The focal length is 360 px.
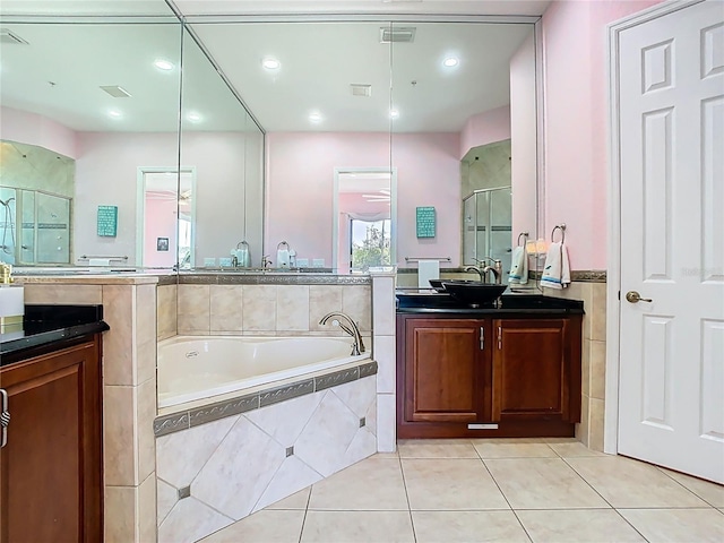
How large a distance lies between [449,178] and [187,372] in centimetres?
251

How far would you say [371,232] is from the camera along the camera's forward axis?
9.86 feet

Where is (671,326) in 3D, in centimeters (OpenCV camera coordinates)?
(167, 30, 194)

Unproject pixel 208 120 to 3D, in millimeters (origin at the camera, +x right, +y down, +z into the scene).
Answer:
(-1292, -1273, 3029)

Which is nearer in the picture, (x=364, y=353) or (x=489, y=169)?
(x=364, y=353)

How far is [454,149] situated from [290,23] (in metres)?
1.62

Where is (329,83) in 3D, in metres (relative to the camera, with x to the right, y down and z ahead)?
(-0.27, -1.59, 3.03)

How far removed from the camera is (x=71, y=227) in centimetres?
241

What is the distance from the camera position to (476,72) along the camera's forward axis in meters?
2.94

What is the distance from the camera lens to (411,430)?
2.31 metres

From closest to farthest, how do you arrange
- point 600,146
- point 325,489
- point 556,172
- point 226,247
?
point 325,489 → point 600,146 → point 556,172 → point 226,247

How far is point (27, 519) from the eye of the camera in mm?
951

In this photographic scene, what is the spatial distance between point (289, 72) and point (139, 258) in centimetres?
191

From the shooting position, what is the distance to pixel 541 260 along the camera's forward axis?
2.76m

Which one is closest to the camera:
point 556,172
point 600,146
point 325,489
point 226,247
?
point 325,489

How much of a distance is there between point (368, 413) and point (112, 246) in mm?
2159

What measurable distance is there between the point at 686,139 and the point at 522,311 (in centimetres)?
124

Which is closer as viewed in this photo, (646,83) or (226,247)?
(646,83)

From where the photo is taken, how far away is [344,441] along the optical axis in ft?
6.39

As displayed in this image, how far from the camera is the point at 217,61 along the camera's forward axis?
300cm

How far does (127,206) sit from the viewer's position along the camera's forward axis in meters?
2.66

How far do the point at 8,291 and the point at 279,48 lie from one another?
101 inches

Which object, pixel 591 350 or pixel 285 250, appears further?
pixel 285 250
